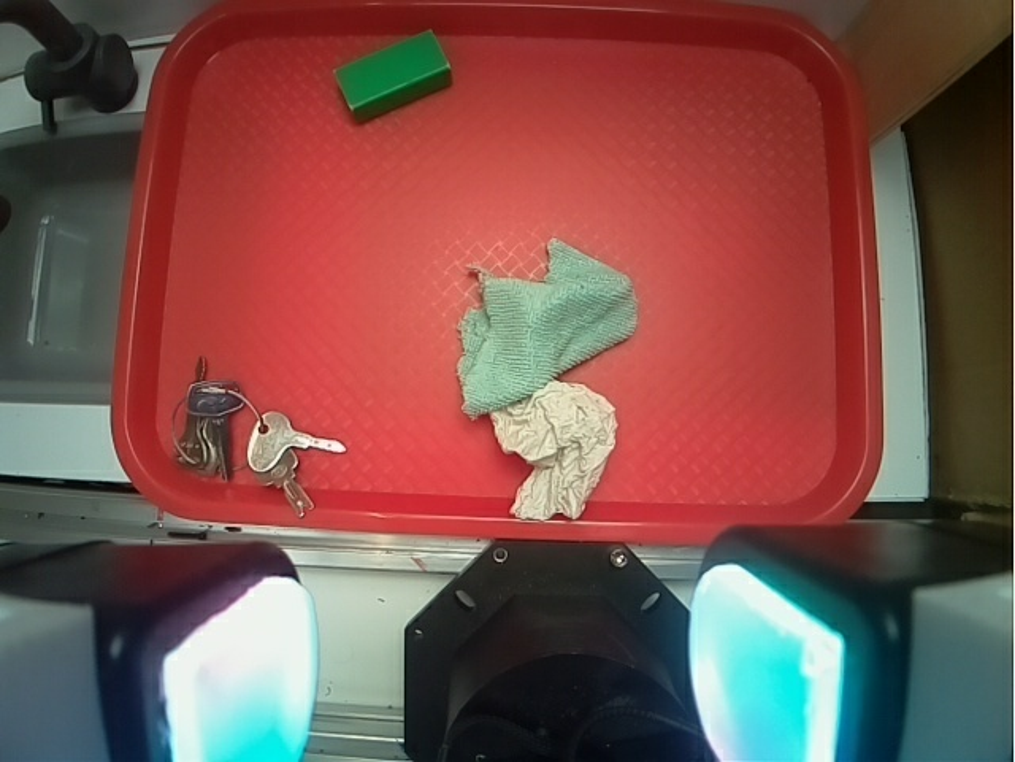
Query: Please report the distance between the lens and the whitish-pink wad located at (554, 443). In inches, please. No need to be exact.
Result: about 11 in
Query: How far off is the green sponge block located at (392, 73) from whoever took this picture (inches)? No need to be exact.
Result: about 12 in
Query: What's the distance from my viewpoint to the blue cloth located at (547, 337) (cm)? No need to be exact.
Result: about 28 cm
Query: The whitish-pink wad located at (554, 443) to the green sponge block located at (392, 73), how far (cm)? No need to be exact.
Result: about 24 cm
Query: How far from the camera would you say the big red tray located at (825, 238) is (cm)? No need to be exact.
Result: about 31 cm
